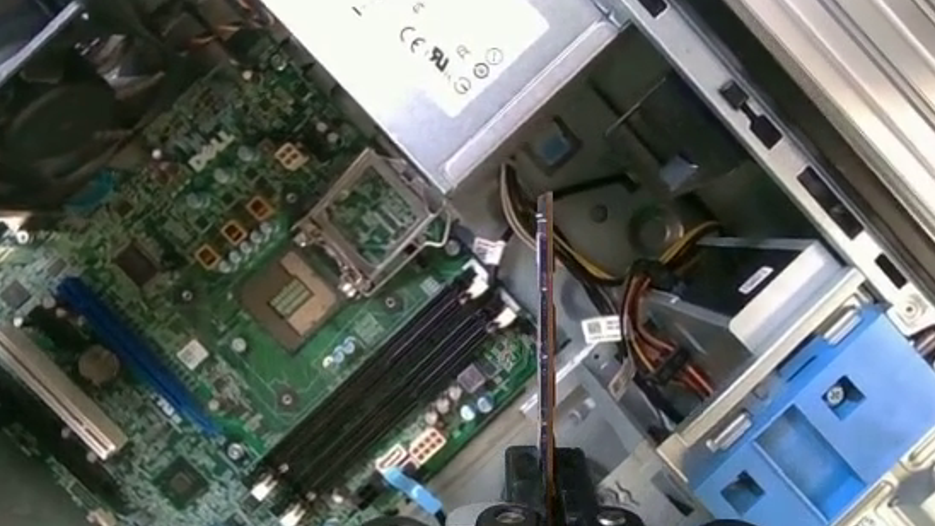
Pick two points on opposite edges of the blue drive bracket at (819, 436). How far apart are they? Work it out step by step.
True span: about 4.4 cm
Opposite edges: (768, 383), (867, 487)
Apparent span = sqrt((867 - 768)^2 + (487 - 383)^2) = 144 px
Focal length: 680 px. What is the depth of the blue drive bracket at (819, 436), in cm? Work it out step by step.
Depth = focal length * true span / apparent span = 680 * 4.4 / 144 = 20.8 cm
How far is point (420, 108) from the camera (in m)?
0.212
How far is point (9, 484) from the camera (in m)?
0.331
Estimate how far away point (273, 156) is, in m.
0.349
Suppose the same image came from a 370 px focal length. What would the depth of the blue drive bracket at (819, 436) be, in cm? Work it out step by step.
Depth = focal length * true span / apparent span = 370 * 4.4 / 144 = 11.3 cm
